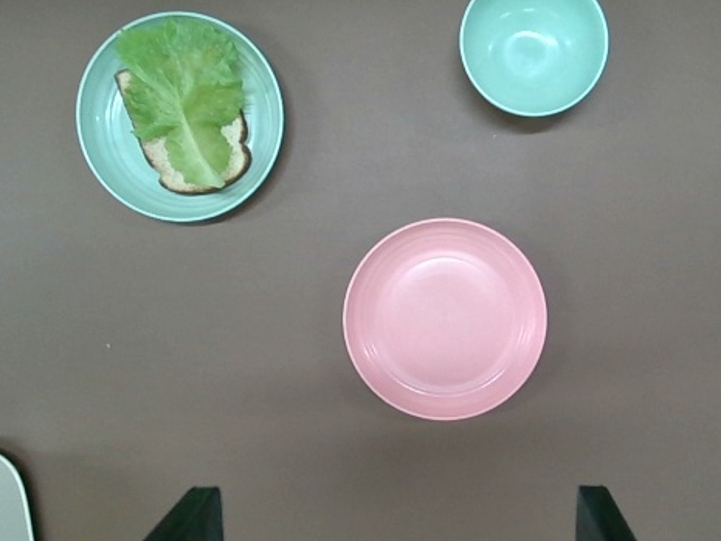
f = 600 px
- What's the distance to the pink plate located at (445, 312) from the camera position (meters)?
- About 0.599 m.
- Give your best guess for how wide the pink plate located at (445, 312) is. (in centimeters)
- Approximately 19.5 cm.
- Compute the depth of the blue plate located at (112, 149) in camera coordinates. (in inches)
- Looks like 23.1 in.
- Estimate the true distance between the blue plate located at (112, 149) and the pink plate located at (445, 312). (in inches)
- It comes to 14.4 in.
